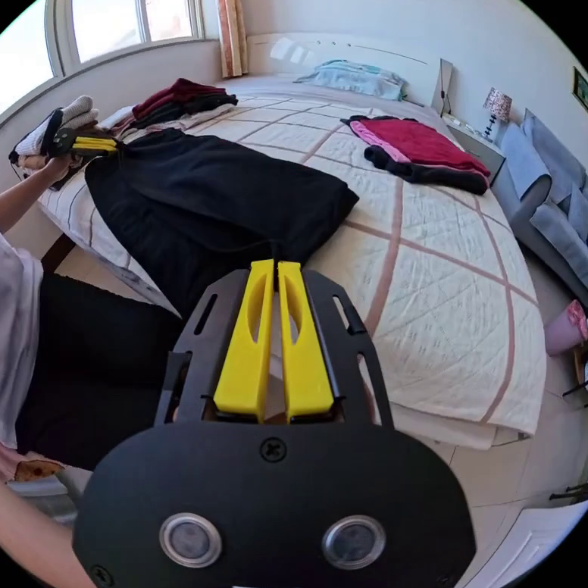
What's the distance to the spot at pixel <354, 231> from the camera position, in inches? ~8.7 in.
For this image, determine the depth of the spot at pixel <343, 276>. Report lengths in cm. ~19.2 cm.
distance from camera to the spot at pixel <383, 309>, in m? ~0.177 m.
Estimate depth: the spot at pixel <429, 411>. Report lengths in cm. ~16.3 cm.
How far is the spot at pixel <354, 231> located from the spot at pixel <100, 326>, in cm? ~36.0 cm.
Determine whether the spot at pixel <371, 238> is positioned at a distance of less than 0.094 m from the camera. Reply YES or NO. NO.
